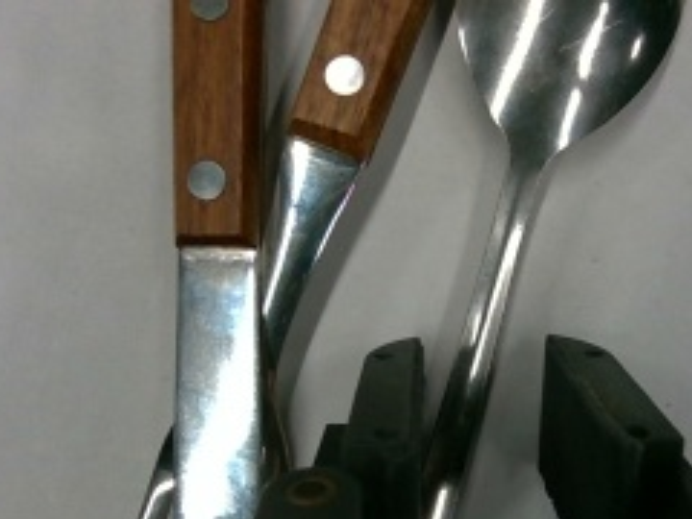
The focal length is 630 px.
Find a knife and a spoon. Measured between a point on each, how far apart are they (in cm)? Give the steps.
Knife: at (214, 64), depth ≈ 9.6 cm
Spoon: at (560, 56), depth ≈ 10.0 cm
Offset in the image plane ≈ 5.4 cm
Depth offset = 10.0 − 9.6 = 0.4 cm
Straight-line distance = √(offset in the image plane² + depth offset²) = √(5.4² + 0.4²) = 5.4 cm
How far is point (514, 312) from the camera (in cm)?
10.9
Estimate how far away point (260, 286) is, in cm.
10.1
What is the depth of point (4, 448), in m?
0.113
